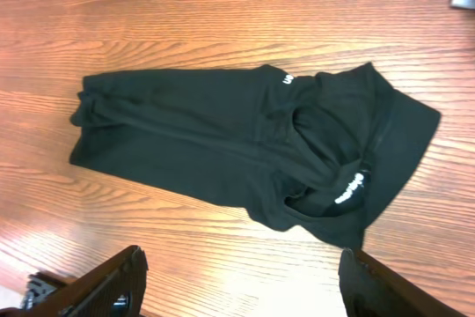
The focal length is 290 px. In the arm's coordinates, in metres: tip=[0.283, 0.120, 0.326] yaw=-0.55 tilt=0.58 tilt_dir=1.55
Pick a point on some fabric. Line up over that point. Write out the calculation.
Fabric: at (298, 149)
Going straight down, the gripper lands at: (313, 198)
Offset right in the picture: about -0.022 m
Offset up in the picture: about 0.066 m
Picture right, in the arm's axes = (cos(yaw), sin(yaw)) = (cos(-0.55), sin(-0.55)) = (0.853, -0.523)
Picture up, in the arm's axes = (-sin(yaw), cos(yaw)) = (0.523, 0.853)
Move = offset right * picture right + offset up * picture up = -0.022 * (0.853, -0.523) + 0.066 * (0.523, 0.853) = (0.016, 0.068) m
Target = tip + move = (0.283, 0.120) + (0.016, 0.068) = (0.299, 0.188) m
Length of the move = sqrt(0.016^2 + 0.068^2) = 0.070 m
Lined up before the move (within 0.02 m)? 0.070 >= 0.02, so no
